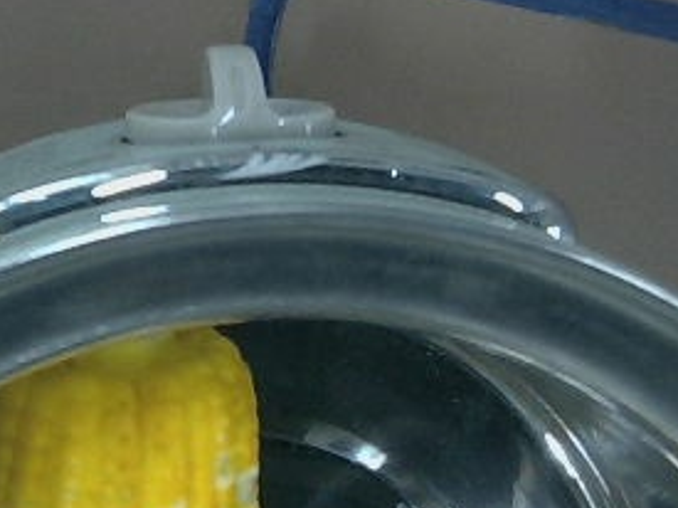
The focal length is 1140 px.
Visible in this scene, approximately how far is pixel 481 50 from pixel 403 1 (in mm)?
25

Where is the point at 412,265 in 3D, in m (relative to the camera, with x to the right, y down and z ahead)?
(0.011, 0.002, 0.172)

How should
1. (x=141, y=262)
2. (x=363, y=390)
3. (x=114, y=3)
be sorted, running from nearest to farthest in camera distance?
(x=141, y=262), (x=363, y=390), (x=114, y=3)

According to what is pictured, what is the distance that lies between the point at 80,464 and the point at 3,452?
1.5 centimetres

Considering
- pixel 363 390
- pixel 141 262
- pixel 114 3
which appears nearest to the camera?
pixel 141 262

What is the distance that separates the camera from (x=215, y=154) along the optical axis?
18.2cm

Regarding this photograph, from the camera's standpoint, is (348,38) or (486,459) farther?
(348,38)

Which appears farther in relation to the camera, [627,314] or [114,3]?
[114,3]

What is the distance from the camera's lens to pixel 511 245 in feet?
0.571

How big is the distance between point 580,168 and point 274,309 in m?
0.164

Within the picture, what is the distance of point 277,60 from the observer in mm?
296

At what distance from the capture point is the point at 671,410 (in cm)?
18.9

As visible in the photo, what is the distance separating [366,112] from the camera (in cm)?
30.2

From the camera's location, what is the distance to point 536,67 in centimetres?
31.0

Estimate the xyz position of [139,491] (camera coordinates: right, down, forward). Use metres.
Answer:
(-0.035, 0.042, 0.199)

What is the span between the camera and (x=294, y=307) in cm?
17.2

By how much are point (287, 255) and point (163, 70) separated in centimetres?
13.4

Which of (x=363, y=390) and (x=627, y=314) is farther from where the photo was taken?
(x=363, y=390)

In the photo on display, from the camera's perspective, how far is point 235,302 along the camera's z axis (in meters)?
0.169

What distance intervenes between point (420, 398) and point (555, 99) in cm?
9.6

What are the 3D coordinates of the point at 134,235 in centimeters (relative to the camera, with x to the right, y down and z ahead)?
(-2.9, -0.3, 16.3)

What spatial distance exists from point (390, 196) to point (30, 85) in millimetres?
142

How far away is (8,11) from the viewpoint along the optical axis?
27.9 cm
